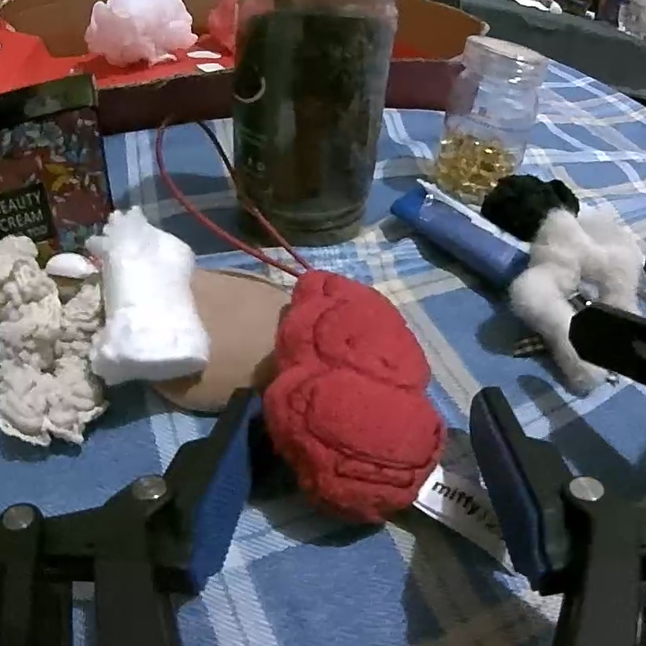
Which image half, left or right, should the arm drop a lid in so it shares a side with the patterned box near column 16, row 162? left
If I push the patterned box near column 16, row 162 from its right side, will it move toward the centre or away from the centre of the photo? away from the centre
